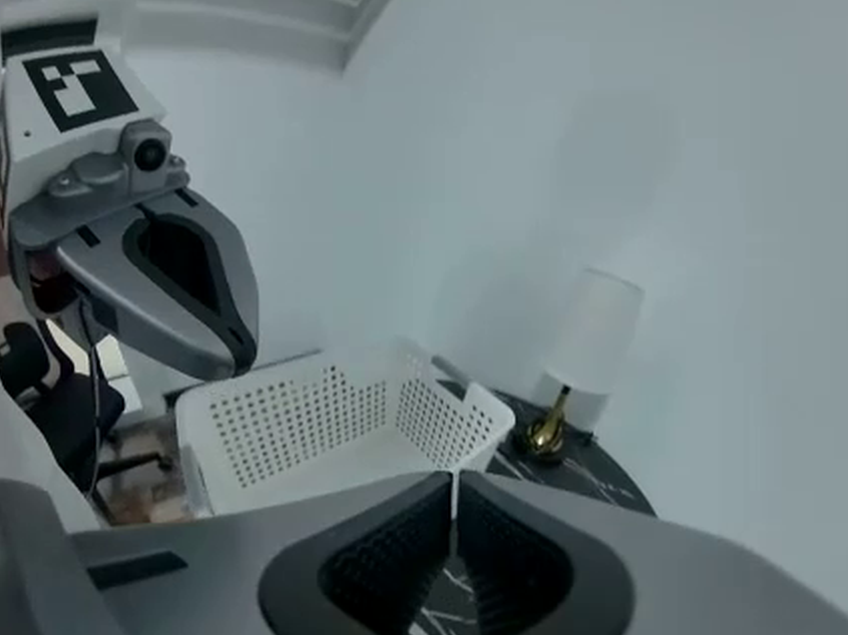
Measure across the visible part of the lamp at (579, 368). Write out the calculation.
True size ≈ 12.2 cm
Edges: (547, 356), (614, 383)
Size in the image = √((614 - 547)² + (383 - 356)²) = 72 px
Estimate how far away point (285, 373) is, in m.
0.380
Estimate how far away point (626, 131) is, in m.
0.501
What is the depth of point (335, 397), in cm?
46.1
